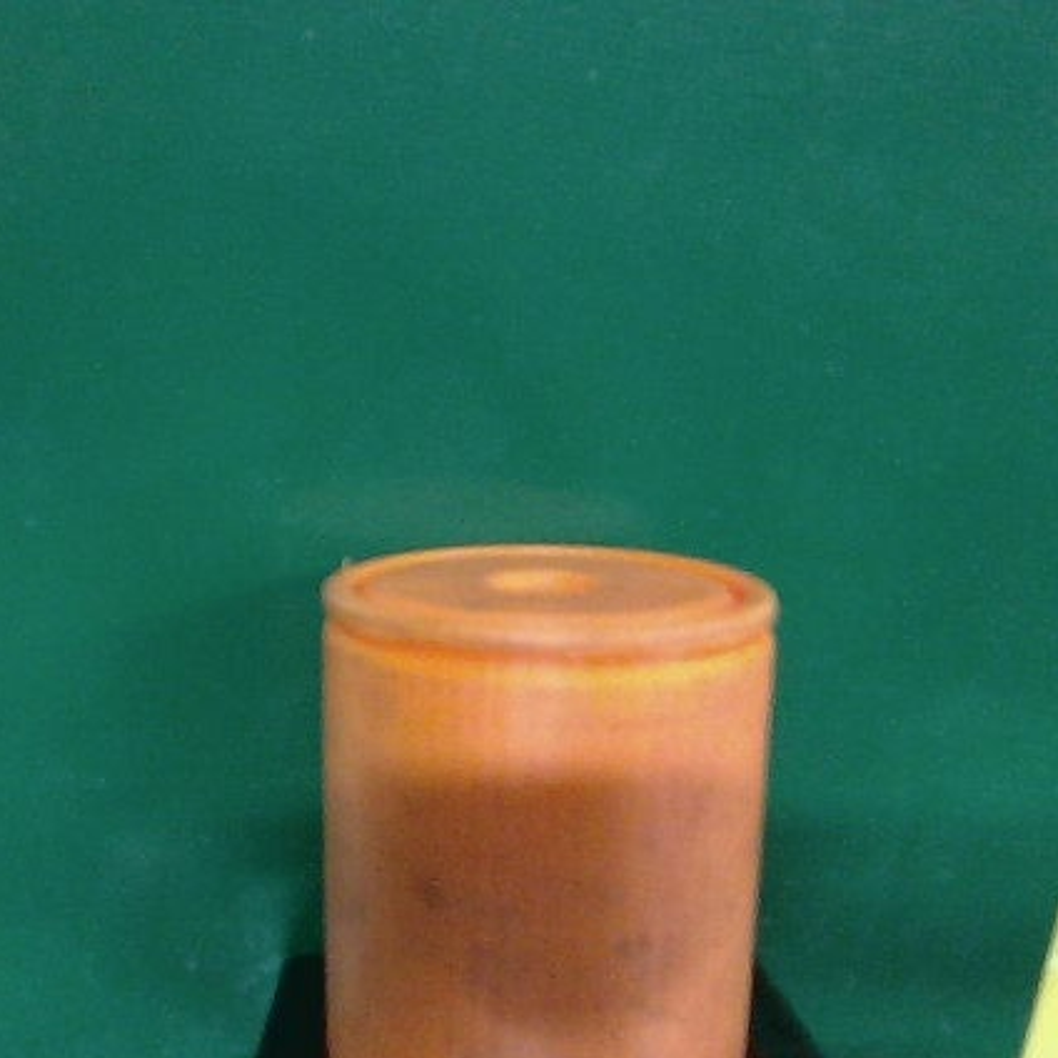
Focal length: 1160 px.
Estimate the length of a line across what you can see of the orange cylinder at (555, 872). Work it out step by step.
Real size: about 4.7 cm
Opposite edges: (328, 872), (757, 872)
Size in the image = 757 - 328 = 429 px
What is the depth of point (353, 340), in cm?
14.2
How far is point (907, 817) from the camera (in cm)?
16.5
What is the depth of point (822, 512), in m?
0.151
